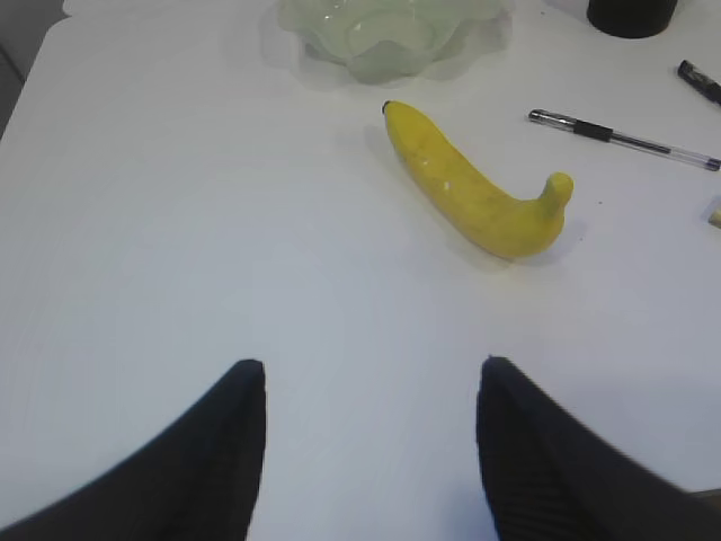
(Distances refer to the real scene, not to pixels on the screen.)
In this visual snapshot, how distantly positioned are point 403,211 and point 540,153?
4.98 inches

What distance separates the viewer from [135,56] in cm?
58.5

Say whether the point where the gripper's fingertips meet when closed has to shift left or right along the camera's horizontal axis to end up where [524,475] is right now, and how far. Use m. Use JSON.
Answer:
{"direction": "right", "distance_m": 0.025}

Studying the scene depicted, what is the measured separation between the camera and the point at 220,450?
0.09m

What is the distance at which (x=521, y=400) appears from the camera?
97 mm

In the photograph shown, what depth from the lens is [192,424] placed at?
89 mm

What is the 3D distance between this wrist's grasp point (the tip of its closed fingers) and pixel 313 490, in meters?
0.22

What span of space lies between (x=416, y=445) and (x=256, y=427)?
0.24 m

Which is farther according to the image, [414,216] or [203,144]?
[203,144]

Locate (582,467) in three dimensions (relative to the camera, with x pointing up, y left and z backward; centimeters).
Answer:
(-3.0, -3.1, -7.8)

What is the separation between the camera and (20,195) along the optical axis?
0.47m

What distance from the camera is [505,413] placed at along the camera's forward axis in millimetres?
99

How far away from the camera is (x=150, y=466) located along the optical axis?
7.8 cm

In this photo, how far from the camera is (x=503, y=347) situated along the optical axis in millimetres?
360

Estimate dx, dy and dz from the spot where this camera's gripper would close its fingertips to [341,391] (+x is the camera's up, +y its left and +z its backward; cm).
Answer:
(-5.6, 1.4, -23.0)

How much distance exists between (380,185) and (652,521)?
398mm

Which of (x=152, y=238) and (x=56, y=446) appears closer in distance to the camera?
(x=56, y=446)

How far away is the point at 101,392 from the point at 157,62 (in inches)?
14.18

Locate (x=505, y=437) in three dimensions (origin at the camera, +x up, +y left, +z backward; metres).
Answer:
(-0.034, -0.026, -0.101)

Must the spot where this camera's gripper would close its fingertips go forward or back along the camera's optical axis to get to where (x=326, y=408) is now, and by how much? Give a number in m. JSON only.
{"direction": "forward", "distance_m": 0.224}

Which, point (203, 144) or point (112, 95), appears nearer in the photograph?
point (203, 144)

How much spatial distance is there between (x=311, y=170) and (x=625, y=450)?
0.30 m

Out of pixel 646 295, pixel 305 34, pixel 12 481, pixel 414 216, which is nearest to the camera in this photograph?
pixel 12 481

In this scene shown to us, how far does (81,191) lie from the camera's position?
474mm

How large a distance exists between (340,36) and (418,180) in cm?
22.9

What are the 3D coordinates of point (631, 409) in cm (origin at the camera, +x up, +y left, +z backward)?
(-9.3, -16.0, -33.0)

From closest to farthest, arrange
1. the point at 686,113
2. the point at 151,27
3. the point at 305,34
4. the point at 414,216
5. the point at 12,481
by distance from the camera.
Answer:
the point at 12,481 → the point at 414,216 → the point at 686,113 → the point at 305,34 → the point at 151,27
